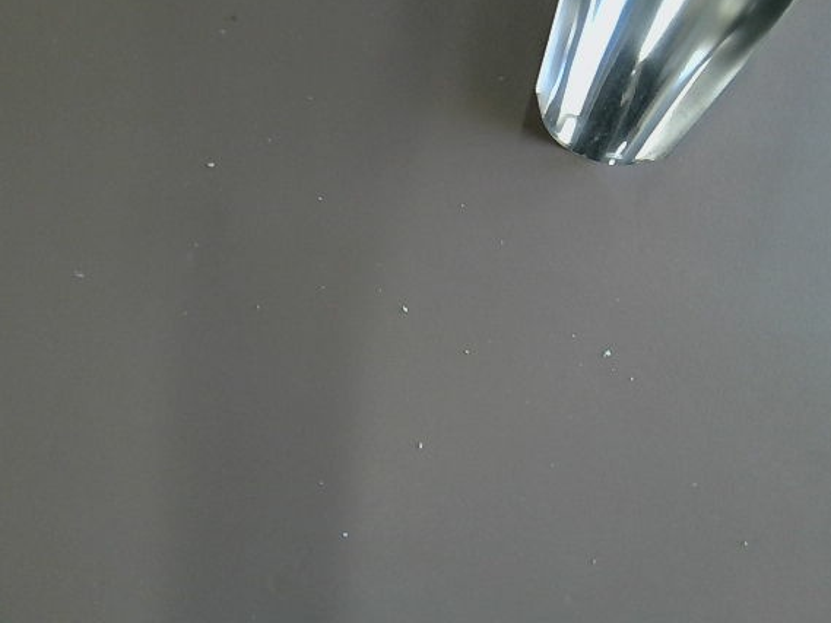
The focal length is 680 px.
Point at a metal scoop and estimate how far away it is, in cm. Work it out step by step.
Position in the image: (668, 40)
Edge pixels: (558, 0), (750, 53)
Span in the image = √((750 - 558)² + (53 - 0)²) = 199 px
Physical span ≈ 8.8 cm
Distance = focal length · physical span / span in the image = 680 · 8.8 / 199 = 30.1 cm
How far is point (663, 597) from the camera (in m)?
0.34
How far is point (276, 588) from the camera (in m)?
0.34
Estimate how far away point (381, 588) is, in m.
0.34
